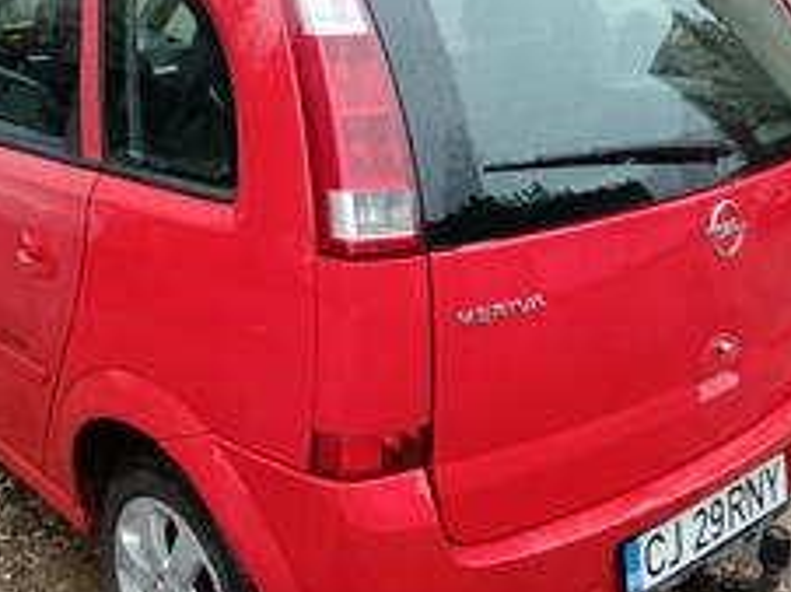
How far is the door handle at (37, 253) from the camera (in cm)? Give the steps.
Opposite edges: (17, 242), (58, 264)
Actual size ≈ 9.4 cm
Size in pixels = √((58 - 17)² + (264 - 242)²) = 47 px
Focal length ≈ 1090 px
Depth = focal length · actual size / size in pixels = 1090 · 9.4 / 47 = 218.0 cm
